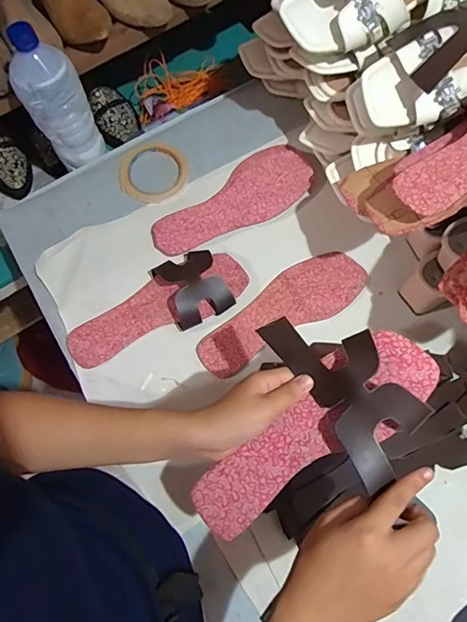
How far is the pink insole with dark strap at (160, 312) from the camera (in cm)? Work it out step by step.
Edge pixels: (69, 350), (239, 264)
Physical span: about 24.3 cm
Span in the image = sqrt((239 - 69)^2 + (350 - 264)^2) = 191 px
Focal length: about 460 px
Depth = focal length * physical span / span in the image = 460 * 24.3 / 191 = 58.5 cm
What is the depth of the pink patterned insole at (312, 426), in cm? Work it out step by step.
Edge pixels: (207, 526), (421, 349)
Physical span: about 24.3 cm
Span in the image = sqrt((421 - 207)^2 + (526 - 349)^2) = 278 px
Depth = focal length * physical span / span in the image = 460 * 24.3 / 278 = 40.2 cm
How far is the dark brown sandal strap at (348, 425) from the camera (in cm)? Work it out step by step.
Edge pixels: (280, 318), (392, 481)
Physical span: about 17.3 cm
Span in the image = sqrt((392 - 280)^2 + (481 - 318)^2) = 198 px
Depth = focal length * physical span / span in the image = 460 * 17.3 / 198 = 40.2 cm
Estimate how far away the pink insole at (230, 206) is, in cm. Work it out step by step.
Edge pixels: (160, 252), (306, 155)
Physical span: about 24.4 cm
Span in the image = sqrt((306 - 160)^2 + (252 - 155)^2) = 175 px
Depth = focal length * physical span / span in the image = 460 * 24.4 / 175 = 64.1 cm
